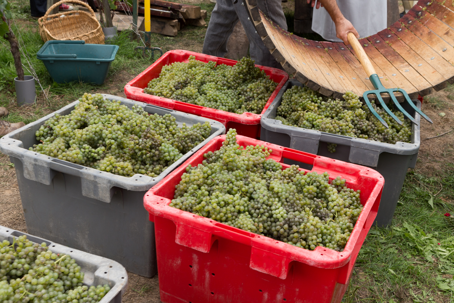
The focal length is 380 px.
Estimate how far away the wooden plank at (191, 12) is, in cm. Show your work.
Edge pixels: (179, 11), (200, 11)
True size ≈ 31.5 cm
Apparent size = 200 − 179 = 21 px
Depth = focal length × true size / apparent size = 380 × 31.5 / 21 = 570.0 cm
